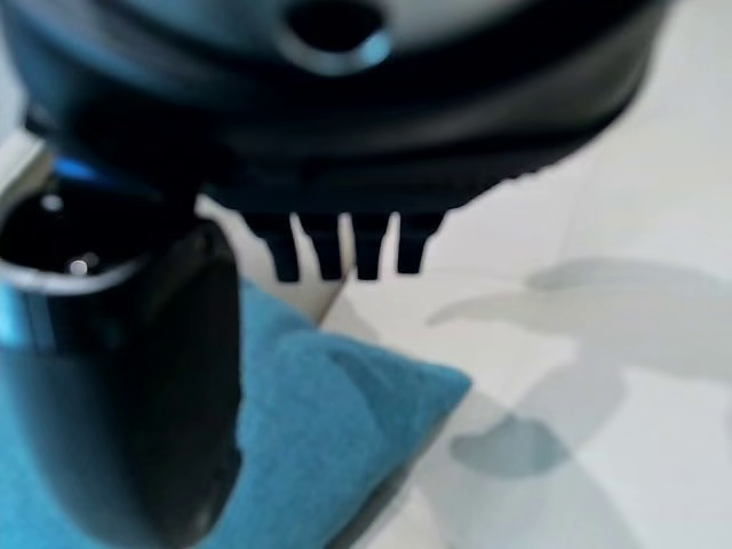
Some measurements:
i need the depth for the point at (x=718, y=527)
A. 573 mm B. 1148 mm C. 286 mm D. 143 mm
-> D. 143 mm
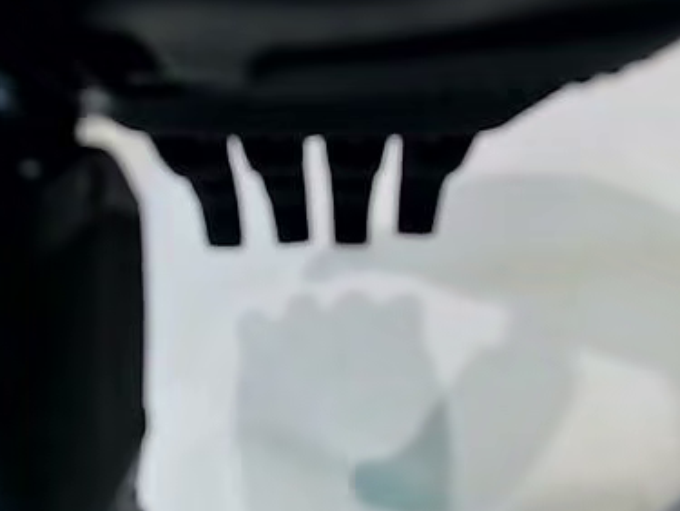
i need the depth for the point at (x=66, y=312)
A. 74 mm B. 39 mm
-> A. 74 mm
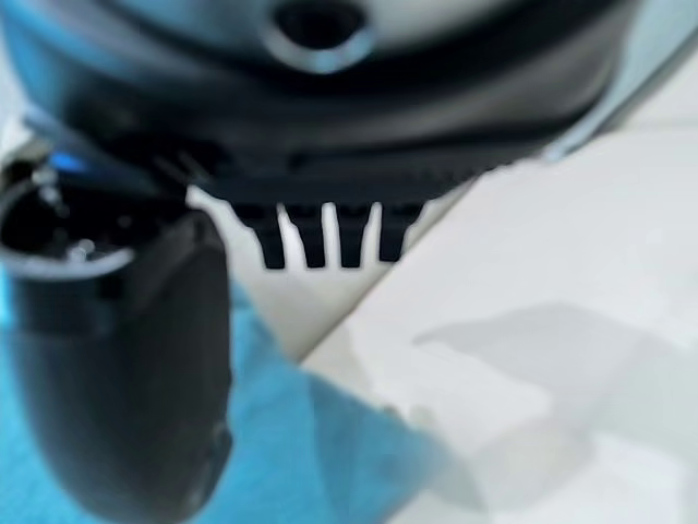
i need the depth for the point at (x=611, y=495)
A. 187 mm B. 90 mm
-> A. 187 mm
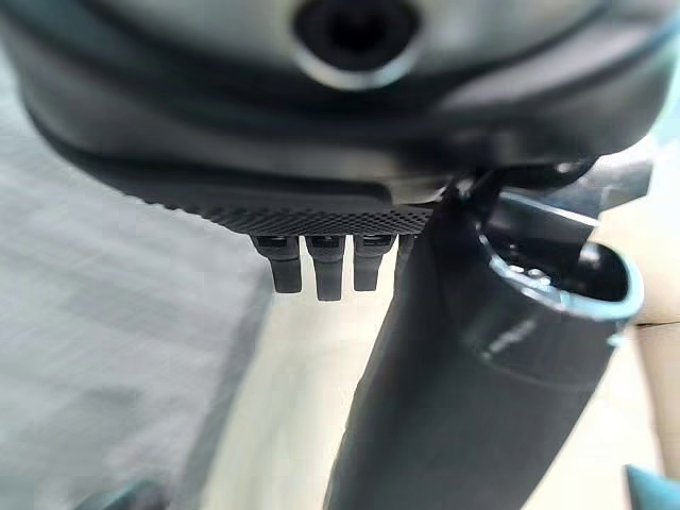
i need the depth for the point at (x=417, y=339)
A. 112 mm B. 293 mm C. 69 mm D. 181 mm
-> C. 69 mm
